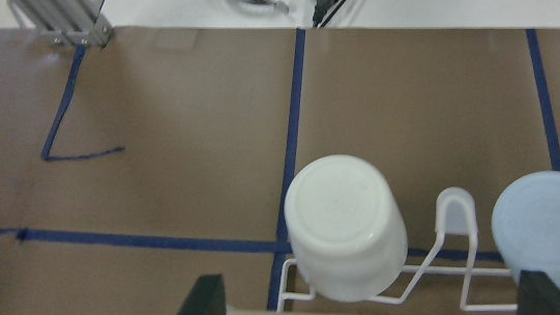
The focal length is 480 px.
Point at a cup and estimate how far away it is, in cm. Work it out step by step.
Location: (344, 220)
Opposite edges: (292, 244), (399, 211)
Size in pixels = √((399 - 292)² + (244 - 211)²) = 112 px
True size ≈ 5.9 cm
Distance = focal length · true size / size in pixels = 480 · 5.9 / 112 = 25.3 cm
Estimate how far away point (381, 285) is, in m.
0.282
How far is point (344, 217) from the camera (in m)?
0.248
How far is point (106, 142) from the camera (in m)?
0.469
